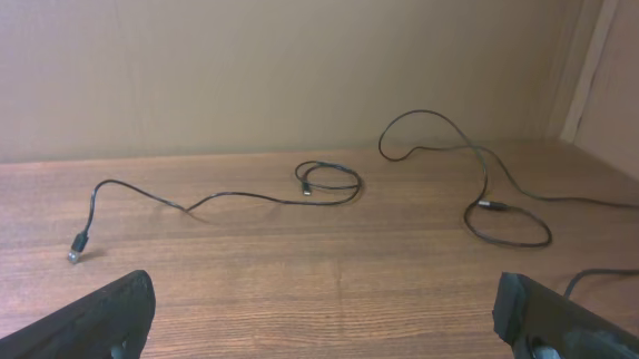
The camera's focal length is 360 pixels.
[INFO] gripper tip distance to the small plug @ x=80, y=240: 39.4 centimeters
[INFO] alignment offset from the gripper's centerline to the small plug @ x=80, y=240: left by 26.8 centimeters; down by 16.7 centimeters
